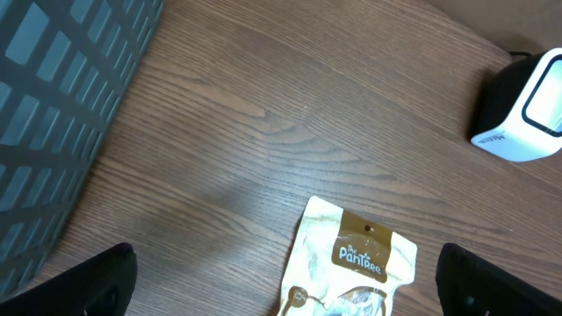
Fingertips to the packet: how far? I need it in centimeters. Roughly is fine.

Roughly 25 cm.

